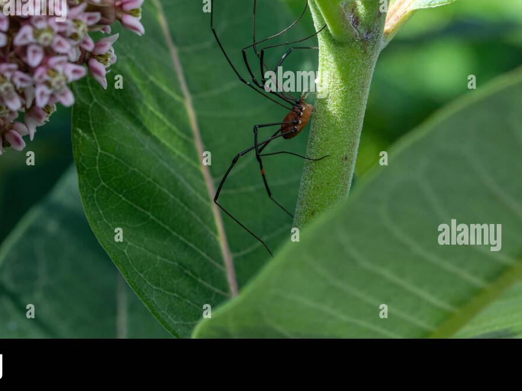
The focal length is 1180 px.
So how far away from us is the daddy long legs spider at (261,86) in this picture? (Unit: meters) 0.243
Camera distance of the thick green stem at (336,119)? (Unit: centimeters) 19.3
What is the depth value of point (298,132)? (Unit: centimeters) 24.2
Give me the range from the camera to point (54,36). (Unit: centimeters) 18.0
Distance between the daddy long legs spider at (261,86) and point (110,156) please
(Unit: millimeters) 46
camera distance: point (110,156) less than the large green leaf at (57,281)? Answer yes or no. Yes
